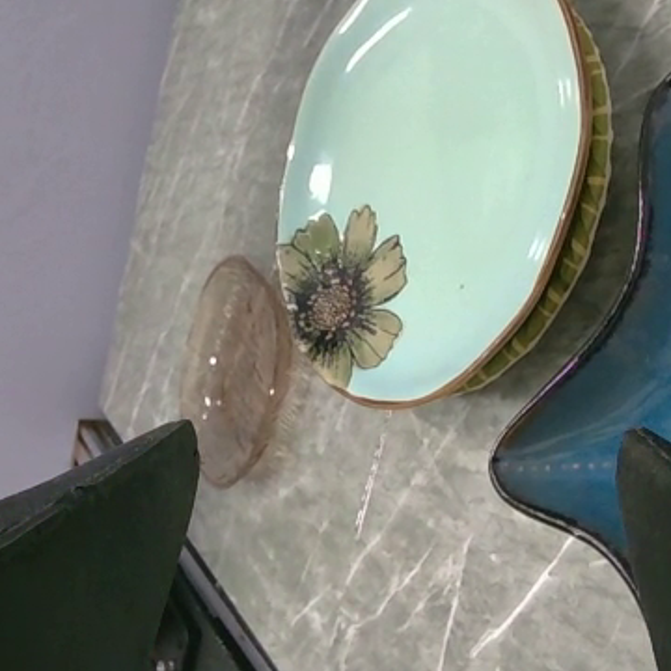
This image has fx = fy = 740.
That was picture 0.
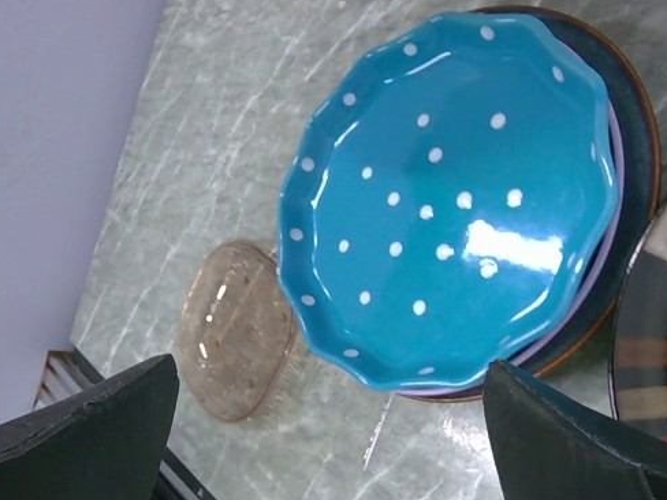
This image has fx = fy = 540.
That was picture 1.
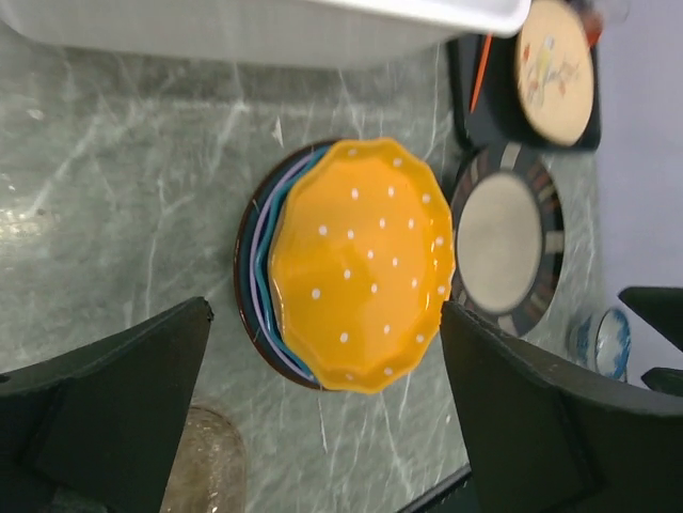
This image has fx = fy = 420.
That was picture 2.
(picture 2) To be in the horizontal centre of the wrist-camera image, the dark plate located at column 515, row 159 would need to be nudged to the left.
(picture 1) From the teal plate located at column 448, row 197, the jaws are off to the left as seen in the photo.
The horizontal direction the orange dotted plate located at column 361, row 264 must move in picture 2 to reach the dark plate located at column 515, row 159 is right.
